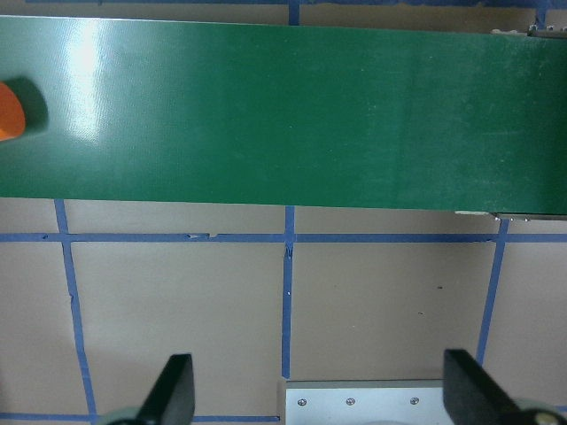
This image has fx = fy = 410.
what's the side-to-side gap from the fingers to the plain orange cylinder
No need to be exact. Tell me briefly.
Just about 23cm left.
How far does the TCP still need to travel forward to reach the level of the plain orange cylinder? No need to be exact. Tell me briefly.
Around 18cm forward.
